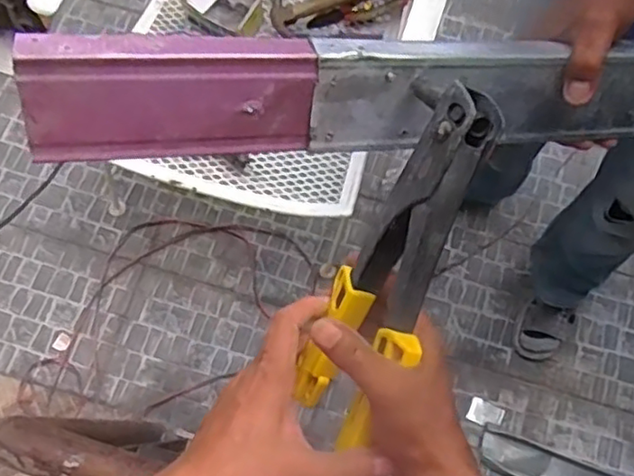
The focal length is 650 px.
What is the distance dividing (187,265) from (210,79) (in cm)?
113.0

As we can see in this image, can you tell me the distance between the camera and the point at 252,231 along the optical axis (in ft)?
5.026

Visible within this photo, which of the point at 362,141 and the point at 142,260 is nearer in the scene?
the point at 362,141

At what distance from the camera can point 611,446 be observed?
55.70 inches

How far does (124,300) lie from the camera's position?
1.485 metres

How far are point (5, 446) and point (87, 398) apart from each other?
2.725ft

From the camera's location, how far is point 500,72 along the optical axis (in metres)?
0.453

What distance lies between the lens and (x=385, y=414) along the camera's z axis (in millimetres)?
371

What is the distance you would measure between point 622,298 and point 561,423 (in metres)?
0.327

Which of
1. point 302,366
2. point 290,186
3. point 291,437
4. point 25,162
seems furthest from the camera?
point 25,162

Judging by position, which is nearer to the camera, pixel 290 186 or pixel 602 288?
pixel 290 186

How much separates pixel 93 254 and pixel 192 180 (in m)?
0.482

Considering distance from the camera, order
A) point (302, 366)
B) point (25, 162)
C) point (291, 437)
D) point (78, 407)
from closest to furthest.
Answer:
1. point (291, 437)
2. point (302, 366)
3. point (78, 407)
4. point (25, 162)

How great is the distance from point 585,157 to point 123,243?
44.37 inches

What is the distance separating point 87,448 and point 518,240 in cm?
114.8

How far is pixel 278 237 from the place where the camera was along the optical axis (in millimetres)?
1539

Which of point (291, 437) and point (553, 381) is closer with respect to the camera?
point (291, 437)

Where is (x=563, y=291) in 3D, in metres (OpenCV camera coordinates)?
(0.534, 0.116, 1.403)

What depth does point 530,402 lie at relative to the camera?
4.731 ft

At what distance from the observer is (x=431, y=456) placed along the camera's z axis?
0.366 meters

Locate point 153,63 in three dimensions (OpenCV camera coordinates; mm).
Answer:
(-100, -107, 395)

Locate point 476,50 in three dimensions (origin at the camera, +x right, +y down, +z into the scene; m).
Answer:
(0.112, -0.132, 0.450)

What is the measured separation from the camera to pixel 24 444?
2.089 feet
